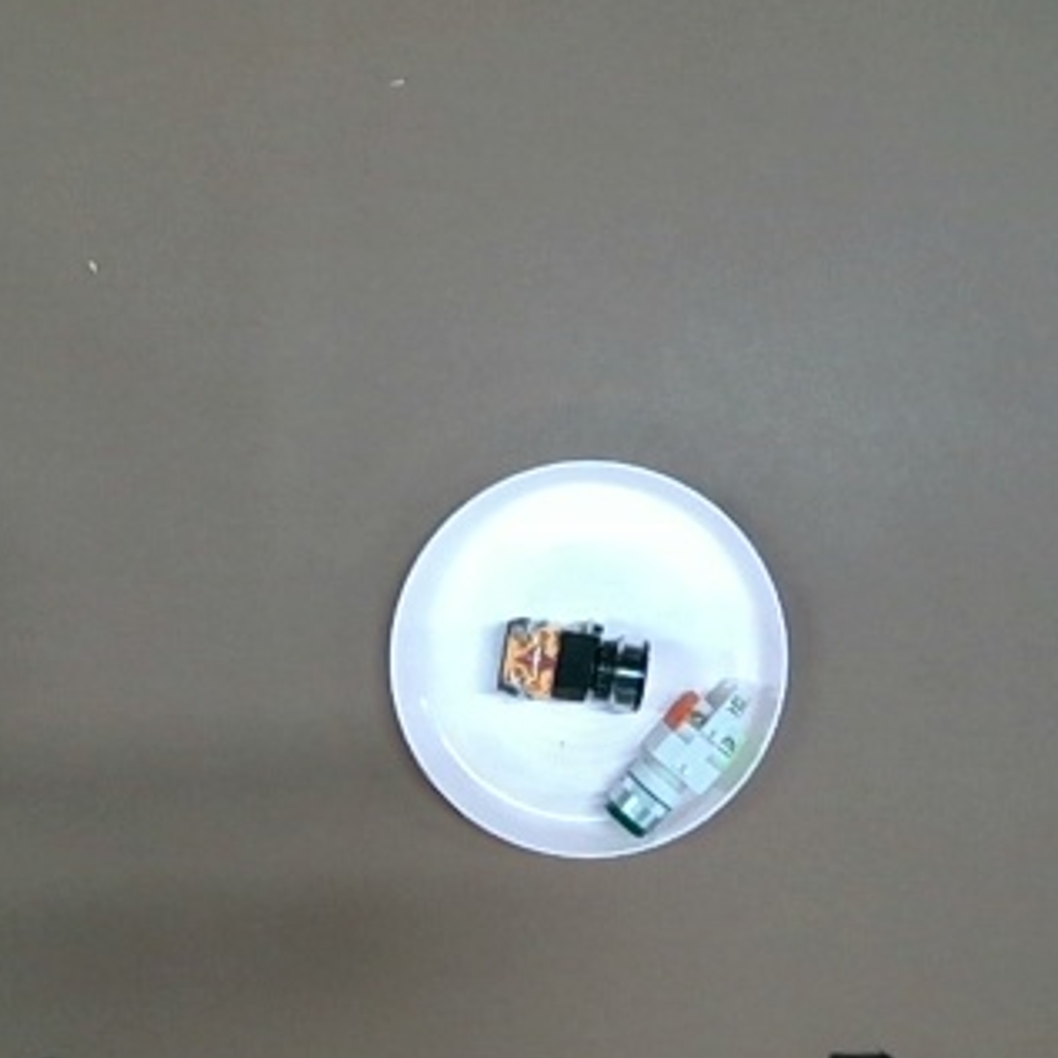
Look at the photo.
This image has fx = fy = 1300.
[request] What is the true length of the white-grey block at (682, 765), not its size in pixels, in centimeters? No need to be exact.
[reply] about 8 cm
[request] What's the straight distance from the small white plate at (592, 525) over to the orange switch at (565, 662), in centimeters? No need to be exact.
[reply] about 7 cm
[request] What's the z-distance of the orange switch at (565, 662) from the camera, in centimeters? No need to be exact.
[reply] about 59 cm
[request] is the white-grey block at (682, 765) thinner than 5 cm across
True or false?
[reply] true
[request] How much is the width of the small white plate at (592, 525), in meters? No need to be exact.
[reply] about 0.19 m
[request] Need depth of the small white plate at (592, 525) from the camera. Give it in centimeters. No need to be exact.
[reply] about 61 cm
